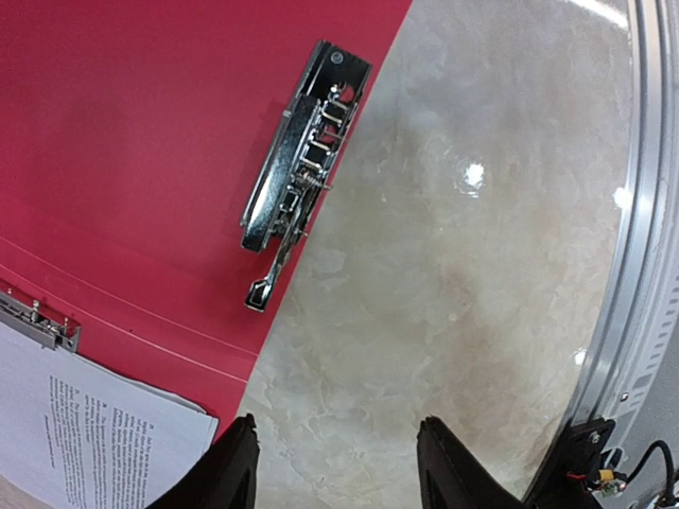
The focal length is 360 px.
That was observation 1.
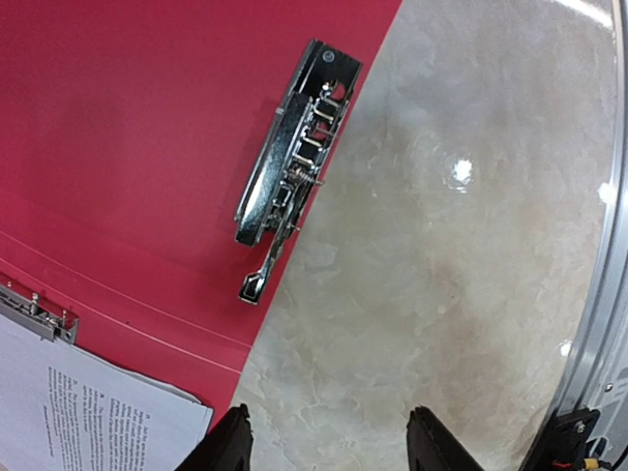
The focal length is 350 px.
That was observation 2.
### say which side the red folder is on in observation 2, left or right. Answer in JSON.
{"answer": "left"}

